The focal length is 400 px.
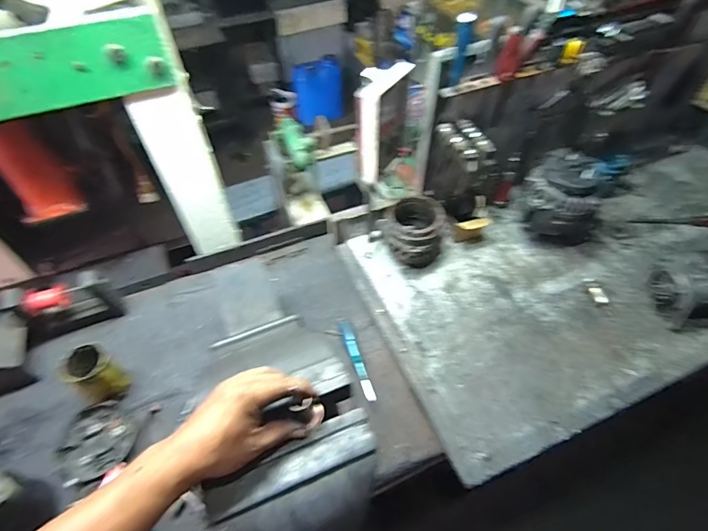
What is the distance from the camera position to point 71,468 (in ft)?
2.28

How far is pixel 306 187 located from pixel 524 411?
901 mm

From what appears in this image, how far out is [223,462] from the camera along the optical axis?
40.2 cm

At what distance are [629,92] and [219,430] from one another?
108.4 centimetres

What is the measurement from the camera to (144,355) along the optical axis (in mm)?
834

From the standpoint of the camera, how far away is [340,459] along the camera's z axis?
446 millimetres

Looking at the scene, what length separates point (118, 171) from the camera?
1234mm

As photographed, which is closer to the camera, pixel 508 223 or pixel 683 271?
pixel 683 271

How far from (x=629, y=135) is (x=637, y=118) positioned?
4.5 centimetres

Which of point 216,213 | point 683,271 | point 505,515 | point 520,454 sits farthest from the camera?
point 505,515

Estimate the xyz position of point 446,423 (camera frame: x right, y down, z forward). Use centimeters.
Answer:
(16.8, 28.5, 71.5)

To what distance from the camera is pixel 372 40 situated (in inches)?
72.24

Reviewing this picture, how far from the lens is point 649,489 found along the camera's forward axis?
1.68 metres

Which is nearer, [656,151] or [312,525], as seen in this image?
[312,525]

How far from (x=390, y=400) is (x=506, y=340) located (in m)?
0.27

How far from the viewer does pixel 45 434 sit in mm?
719

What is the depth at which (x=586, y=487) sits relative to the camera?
6.157 ft

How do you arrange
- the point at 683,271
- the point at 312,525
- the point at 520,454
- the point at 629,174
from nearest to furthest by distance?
the point at 312,525, the point at 520,454, the point at 683,271, the point at 629,174

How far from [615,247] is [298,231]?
774 mm

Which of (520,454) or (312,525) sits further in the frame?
(520,454)

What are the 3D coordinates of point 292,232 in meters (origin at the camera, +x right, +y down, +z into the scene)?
(-0.155, -0.083, 0.994)

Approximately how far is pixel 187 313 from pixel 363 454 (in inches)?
23.72

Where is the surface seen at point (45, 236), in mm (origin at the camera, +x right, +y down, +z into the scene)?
(-1028, -98, 1316)
